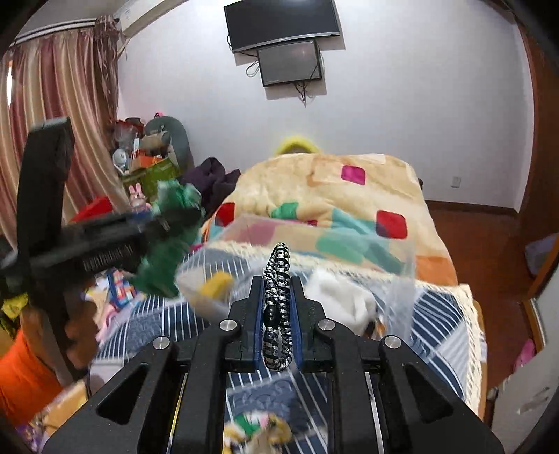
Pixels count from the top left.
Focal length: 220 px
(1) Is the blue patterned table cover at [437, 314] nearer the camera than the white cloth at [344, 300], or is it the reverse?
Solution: The nearer one is the white cloth.
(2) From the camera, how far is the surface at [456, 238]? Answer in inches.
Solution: The camera is 44 inches from the surface at [456, 238].
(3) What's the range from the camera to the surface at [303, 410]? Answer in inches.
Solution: I'd say 6 inches.
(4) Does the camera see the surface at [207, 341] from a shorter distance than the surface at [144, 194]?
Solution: yes
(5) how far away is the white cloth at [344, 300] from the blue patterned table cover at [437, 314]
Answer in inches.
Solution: Close to 6 inches.
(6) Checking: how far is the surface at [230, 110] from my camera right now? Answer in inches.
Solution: It's 56 inches away.
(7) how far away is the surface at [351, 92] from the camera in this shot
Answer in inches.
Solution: Depth: 45 inches.
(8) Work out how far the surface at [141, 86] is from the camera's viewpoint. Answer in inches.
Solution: About 55 inches.
